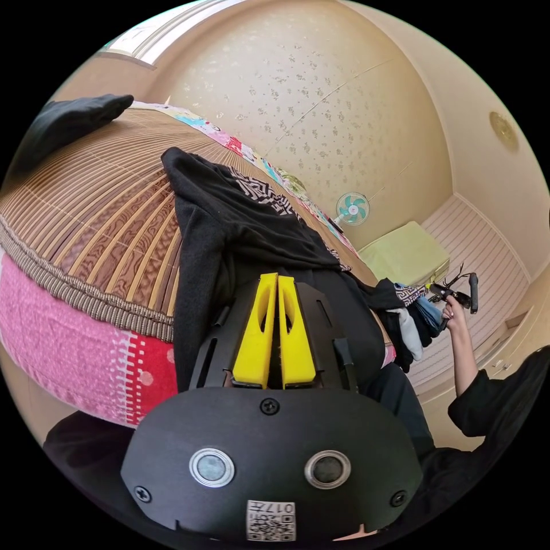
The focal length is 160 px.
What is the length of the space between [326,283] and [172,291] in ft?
0.814

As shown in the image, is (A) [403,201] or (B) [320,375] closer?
(B) [320,375]

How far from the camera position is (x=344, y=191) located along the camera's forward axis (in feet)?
5.318

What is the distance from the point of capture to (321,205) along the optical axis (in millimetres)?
1739

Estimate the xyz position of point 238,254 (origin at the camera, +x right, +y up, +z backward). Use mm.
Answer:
(-40, 28, -164)

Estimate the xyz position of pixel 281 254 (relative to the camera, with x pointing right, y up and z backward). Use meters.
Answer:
(0.006, 0.036, -0.218)

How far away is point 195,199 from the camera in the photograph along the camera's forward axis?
0.461 feet

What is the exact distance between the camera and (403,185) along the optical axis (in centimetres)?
155.7

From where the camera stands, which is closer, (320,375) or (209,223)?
(320,375)

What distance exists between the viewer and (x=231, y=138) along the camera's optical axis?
983 millimetres

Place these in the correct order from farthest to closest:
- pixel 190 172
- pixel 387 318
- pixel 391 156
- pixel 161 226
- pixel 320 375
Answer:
pixel 391 156 → pixel 387 318 → pixel 190 172 → pixel 161 226 → pixel 320 375

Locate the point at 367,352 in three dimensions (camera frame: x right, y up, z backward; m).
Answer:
(0.166, -0.129, -0.251)

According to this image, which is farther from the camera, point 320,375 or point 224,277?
point 224,277

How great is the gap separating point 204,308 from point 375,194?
233.8 cm

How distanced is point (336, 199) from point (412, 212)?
1513 millimetres

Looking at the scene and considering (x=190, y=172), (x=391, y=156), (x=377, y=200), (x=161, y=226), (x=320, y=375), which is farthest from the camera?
(x=377, y=200)

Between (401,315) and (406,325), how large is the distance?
54mm

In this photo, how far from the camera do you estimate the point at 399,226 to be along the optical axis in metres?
2.106

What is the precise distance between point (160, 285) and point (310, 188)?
6.027 ft

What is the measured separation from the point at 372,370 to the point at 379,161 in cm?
212.5

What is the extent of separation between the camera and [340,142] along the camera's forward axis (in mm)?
1190

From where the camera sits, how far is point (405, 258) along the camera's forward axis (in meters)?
1.919

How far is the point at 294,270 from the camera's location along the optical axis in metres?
0.236
